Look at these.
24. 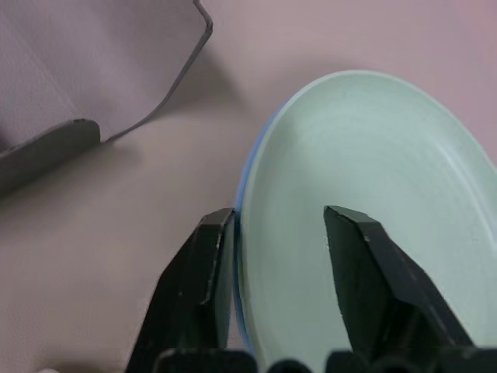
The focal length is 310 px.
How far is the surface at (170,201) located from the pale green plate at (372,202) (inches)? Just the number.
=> 4.3
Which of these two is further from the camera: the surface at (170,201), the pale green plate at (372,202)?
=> pale green plate at (372,202)
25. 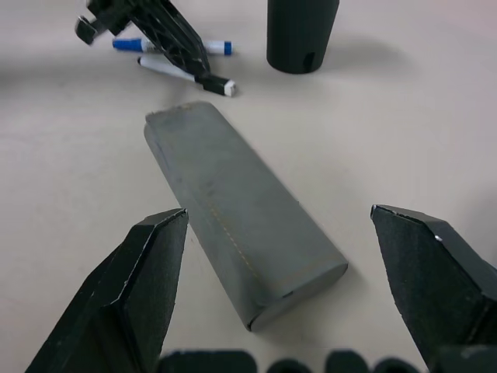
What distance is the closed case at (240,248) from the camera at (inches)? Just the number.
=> 5.2
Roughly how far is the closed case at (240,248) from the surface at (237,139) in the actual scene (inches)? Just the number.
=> 3.0
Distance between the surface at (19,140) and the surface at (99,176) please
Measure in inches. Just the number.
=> 3.1
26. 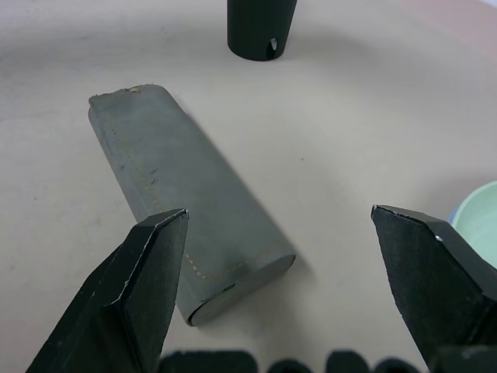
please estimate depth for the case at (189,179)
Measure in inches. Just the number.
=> 5.9
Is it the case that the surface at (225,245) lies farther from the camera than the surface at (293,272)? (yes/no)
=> no
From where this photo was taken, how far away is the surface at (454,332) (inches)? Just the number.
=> 2.5
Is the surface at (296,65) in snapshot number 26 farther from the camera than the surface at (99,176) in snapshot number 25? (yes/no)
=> yes
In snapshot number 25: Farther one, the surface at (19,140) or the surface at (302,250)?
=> surface at (19,140)
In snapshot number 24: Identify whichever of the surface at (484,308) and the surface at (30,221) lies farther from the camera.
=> surface at (484,308)
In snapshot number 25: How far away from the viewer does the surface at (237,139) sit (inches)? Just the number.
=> 7.3
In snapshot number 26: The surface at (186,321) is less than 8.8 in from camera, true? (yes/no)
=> yes
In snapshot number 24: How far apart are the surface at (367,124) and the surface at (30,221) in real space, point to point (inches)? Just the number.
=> 6.4
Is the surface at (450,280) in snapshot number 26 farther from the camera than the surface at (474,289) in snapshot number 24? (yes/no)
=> no
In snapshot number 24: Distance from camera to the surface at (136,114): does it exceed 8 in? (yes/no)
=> no
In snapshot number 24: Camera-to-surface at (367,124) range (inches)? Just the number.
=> 6.7
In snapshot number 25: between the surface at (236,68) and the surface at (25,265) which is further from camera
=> surface at (236,68)
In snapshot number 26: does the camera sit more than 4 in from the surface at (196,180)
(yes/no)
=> yes
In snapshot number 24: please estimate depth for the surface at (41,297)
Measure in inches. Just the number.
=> 4.0
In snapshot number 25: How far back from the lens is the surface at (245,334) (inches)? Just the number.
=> 5.4
